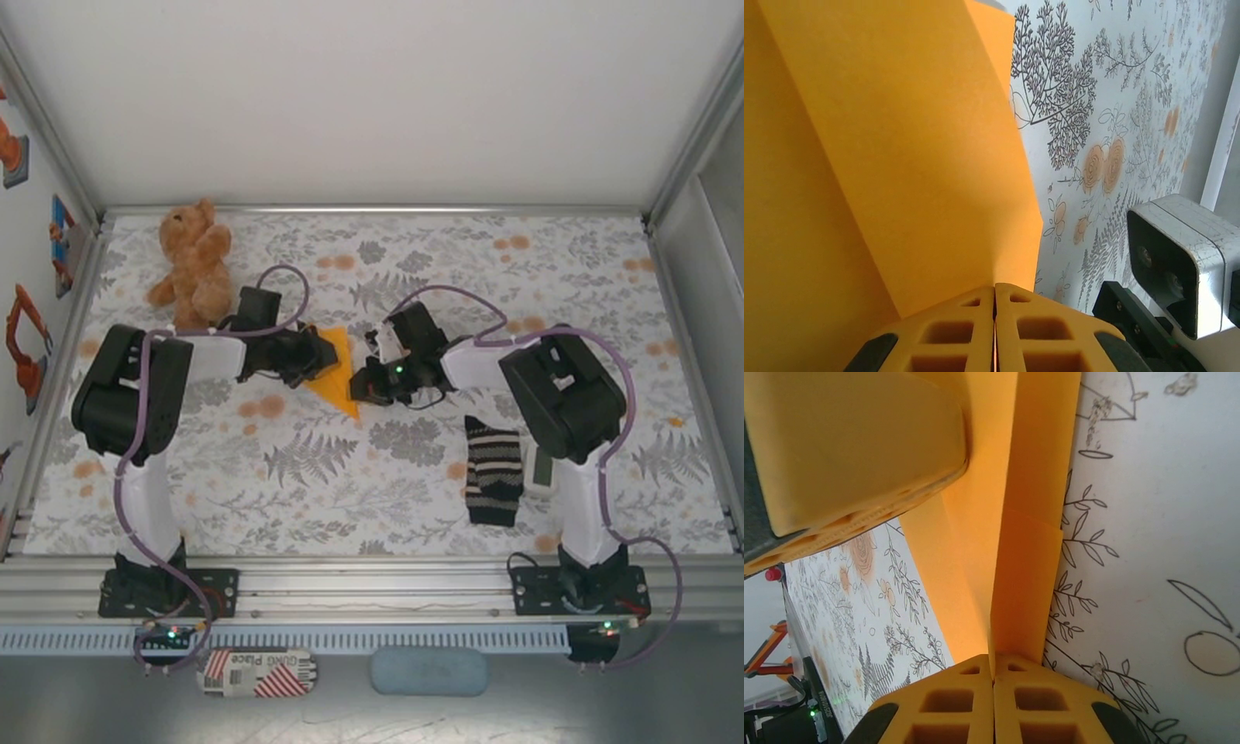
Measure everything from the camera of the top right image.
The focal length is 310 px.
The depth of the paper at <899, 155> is 2.8 inches.
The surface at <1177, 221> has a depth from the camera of 4.6 inches.
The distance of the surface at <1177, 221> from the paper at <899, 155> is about 4.1 inches.
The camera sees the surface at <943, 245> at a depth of 3.4 inches.
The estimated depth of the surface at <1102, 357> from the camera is 2.2 inches.
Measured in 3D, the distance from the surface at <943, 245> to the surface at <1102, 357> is 1.9 inches.
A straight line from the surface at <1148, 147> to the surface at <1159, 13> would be 4.6 inches long.
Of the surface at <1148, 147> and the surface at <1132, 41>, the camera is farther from the surface at <1148, 147>.
